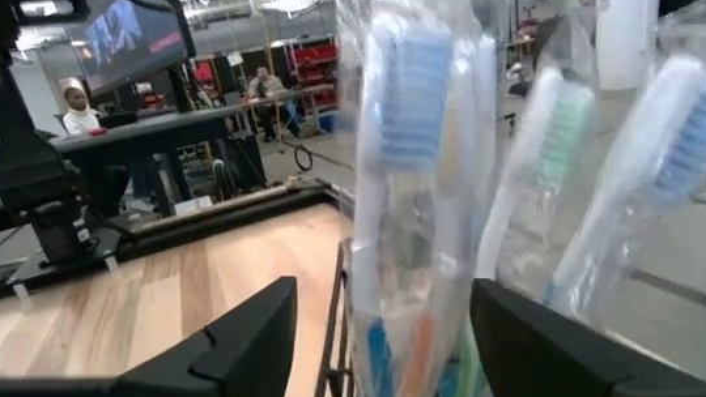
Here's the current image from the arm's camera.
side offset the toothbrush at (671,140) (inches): right: 2.3
